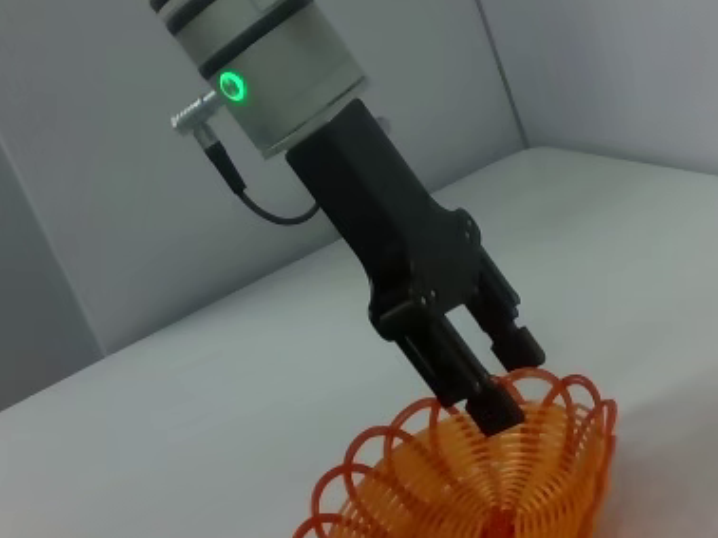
The table @ 101,521 sits 25.2 in from the camera.
Seen from the camera, of the spot at 63,181 and the spot at 143,495 the further one is the spot at 63,181.
In camera coordinates, the spot at 451,206 has a depth of 36.2 in.
Seen from the camera, of the spot at 12,78 and the spot at 37,297 the further one is the spot at 37,297.
In this image, the depth of the spot at 299,405 is roughly 27.0 in.
The spot at 409,6 lies at roughly 36.6 in from the camera.
